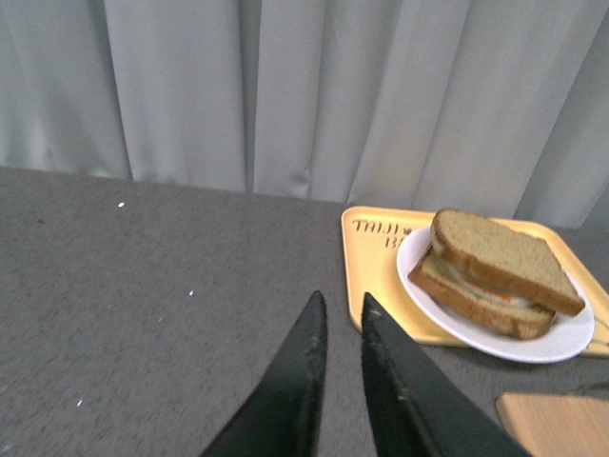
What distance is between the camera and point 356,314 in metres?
0.387

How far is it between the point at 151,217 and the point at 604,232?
67.8cm

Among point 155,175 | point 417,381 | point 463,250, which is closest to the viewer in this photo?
point 417,381

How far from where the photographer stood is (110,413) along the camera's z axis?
29.1 centimetres

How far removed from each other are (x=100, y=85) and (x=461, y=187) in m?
0.517

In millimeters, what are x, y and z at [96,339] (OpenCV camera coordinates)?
(-189, 96, 344)

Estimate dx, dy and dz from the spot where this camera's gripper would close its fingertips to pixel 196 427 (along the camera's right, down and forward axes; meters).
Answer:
(-0.091, 0.126, 0.187)

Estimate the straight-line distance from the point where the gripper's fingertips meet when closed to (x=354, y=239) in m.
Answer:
0.405

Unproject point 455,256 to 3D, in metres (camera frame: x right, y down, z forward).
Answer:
(0.146, 0.022, 0.365)

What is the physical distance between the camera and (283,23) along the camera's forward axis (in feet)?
1.393

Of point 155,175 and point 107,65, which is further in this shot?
point 155,175

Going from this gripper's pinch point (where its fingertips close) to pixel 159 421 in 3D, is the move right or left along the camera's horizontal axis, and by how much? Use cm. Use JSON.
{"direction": "left", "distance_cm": 12.0}

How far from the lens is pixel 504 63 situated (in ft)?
1.459

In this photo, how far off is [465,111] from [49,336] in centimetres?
52.4

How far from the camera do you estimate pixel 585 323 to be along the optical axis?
0.375 m

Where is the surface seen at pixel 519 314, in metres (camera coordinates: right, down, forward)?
(0.210, 0.078, 0.367)

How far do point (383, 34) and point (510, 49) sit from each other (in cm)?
14.7

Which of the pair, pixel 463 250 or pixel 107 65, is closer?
pixel 463 250

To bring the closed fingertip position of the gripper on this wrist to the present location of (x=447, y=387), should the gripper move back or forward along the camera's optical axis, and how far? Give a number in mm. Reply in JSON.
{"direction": "back", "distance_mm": 36}

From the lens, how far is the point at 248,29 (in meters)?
0.455

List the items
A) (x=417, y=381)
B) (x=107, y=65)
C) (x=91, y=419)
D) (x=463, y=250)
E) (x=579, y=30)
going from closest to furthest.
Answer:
1. (x=417, y=381)
2. (x=91, y=419)
3. (x=463, y=250)
4. (x=579, y=30)
5. (x=107, y=65)

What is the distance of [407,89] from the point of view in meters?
0.458

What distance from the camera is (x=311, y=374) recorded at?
6.8 cm

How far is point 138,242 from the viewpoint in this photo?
0.460 metres

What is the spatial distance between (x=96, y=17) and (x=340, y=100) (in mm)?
310

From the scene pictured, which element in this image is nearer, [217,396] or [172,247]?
[217,396]

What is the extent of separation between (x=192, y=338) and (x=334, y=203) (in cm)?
30.6
